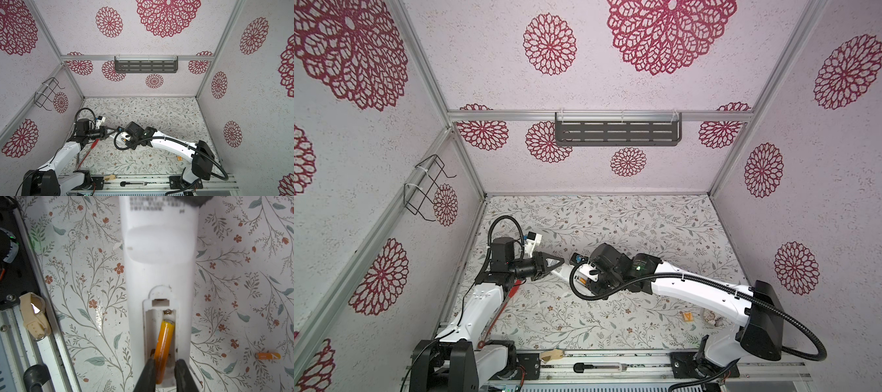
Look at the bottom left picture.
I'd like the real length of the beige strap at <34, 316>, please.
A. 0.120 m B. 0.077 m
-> B
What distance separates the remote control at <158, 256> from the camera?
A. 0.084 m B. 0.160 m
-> A
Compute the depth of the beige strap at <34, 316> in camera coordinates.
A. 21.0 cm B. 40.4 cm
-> A
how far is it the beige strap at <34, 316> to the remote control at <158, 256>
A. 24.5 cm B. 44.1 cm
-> A
